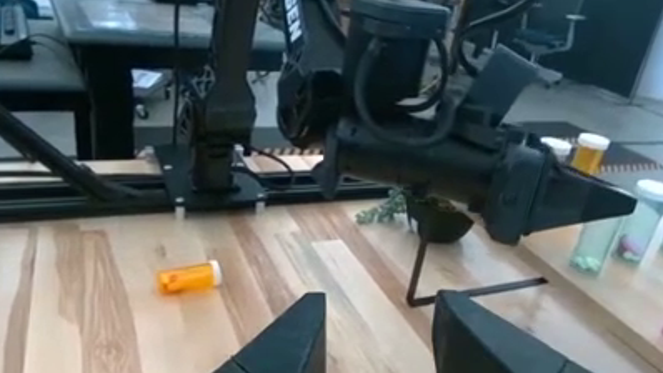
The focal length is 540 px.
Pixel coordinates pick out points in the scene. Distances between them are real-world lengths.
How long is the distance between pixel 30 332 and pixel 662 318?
51.0 centimetres

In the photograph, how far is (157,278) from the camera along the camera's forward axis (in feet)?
1.810

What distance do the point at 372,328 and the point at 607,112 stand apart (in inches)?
204.49

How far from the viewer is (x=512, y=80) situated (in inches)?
14.49

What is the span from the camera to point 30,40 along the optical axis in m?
1.070

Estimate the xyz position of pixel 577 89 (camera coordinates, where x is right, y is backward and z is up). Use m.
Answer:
(2.547, -5.651, 1.005)

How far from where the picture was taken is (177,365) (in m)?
0.460

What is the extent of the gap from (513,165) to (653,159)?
4277 mm

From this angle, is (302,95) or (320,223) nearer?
(302,95)

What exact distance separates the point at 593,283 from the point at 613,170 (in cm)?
364.0

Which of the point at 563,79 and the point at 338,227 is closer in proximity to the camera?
the point at 338,227

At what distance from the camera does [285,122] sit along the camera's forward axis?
44.6cm

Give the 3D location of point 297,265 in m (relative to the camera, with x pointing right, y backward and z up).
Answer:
(-0.040, -0.632, -0.094)

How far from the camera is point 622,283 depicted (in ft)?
1.281

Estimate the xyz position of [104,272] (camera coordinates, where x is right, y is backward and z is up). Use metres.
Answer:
(-0.246, -0.573, -0.093)

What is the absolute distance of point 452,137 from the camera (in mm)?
383

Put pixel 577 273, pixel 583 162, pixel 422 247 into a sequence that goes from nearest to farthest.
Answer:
pixel 577 273, pixel 583 162, pixel 422 247

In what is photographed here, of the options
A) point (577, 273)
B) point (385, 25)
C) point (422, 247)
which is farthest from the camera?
point (422, 247)

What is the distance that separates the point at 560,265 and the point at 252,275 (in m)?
0.331

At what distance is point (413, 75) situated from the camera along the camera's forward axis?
0.375m

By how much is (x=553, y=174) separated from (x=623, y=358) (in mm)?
309

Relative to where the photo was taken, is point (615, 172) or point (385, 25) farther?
point (615, 172)

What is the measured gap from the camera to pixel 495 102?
1.227 feet
